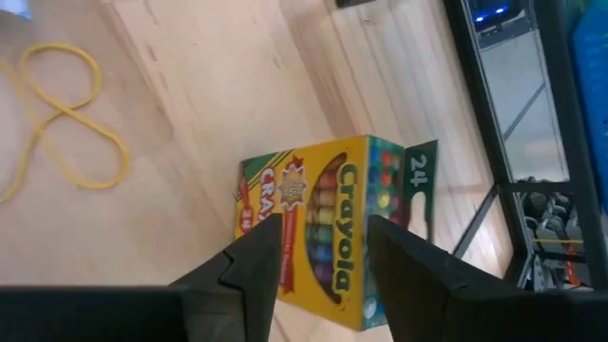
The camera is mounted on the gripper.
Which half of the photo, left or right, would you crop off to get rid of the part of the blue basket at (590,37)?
Right.
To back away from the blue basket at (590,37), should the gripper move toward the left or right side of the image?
Left.
